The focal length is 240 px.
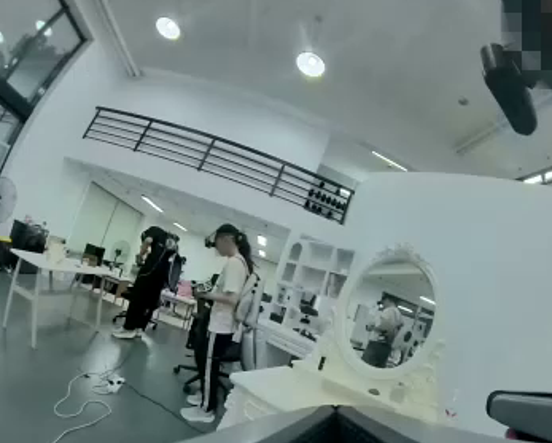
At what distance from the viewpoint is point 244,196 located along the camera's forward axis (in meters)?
4.624

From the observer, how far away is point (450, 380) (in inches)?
28.51

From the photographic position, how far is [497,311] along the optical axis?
762 millimetres

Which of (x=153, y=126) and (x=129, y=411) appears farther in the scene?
(x=153, y=126)

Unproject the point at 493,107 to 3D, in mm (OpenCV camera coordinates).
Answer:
(3800, -2455, 3349)

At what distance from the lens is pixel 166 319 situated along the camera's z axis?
410.2 cm

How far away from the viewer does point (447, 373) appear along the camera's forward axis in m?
0.755

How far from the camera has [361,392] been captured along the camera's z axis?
0.824 metres

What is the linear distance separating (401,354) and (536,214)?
1.047m

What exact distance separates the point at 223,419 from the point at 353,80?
5202mm

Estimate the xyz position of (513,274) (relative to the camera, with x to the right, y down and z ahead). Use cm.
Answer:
(112.7, 19.2, 78.7)

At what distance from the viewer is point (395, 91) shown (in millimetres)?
4162

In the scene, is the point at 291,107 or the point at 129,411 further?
the point at 291,107

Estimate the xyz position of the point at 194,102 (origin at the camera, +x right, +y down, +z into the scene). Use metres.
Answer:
(-1.693, -2.434, 5.011)

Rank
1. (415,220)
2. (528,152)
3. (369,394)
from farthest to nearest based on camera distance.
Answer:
(528,152), (415,220), (369,394)

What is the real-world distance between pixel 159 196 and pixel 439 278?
5.297 metres

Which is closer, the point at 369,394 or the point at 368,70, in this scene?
the point at 369,394

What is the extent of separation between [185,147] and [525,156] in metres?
6.898

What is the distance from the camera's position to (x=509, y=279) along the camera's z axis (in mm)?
791

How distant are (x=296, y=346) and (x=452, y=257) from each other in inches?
67.08

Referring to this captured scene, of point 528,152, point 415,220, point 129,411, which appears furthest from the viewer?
point 528,152

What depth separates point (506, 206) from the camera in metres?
1.018

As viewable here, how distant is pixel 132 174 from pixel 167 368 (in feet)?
11.808
